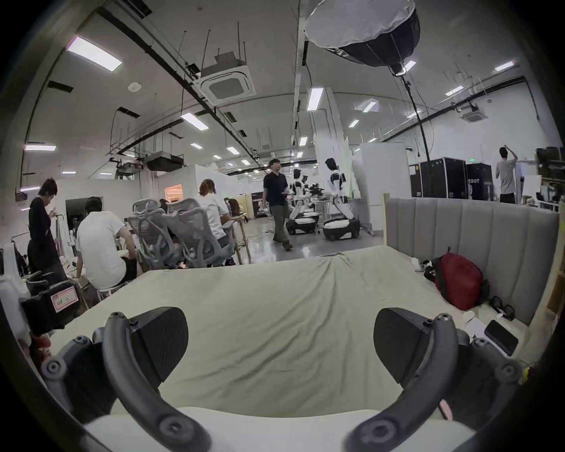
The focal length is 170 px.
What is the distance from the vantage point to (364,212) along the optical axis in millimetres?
3202

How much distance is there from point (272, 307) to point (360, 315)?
342mm

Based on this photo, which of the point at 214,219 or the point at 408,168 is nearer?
the point at 214,219

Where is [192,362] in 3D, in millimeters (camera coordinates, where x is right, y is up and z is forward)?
(-273, -410, 346)

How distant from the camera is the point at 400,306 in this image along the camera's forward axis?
0.467 m

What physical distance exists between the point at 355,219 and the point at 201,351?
3.057 m

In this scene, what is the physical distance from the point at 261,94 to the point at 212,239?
6.007 metres

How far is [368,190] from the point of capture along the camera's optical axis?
2860mm

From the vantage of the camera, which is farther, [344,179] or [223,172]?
[223,172]

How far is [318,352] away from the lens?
0.378 m

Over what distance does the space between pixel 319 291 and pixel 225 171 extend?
8.406 meters

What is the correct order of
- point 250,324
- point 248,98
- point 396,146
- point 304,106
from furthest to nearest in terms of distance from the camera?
point 304,106 → point 248,98 → point 396,146 → point 250,324

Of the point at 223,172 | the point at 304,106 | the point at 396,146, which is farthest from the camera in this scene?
the point at 223,172

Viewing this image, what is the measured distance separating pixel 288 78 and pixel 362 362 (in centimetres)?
639.7

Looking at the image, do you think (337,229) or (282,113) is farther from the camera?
(282,113)

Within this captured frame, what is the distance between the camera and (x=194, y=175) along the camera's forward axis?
6.276m

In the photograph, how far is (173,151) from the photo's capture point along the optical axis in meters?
5.903

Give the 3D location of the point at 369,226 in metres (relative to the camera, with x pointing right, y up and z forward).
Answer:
(1.733, -0.010, 3.070)

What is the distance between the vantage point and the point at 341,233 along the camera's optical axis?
9.636 ft

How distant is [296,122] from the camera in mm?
6411

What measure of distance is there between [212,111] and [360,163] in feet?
13.044

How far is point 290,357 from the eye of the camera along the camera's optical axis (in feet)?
1.225

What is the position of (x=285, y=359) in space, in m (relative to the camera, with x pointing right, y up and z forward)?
(0.008, -0.369, 0.369)
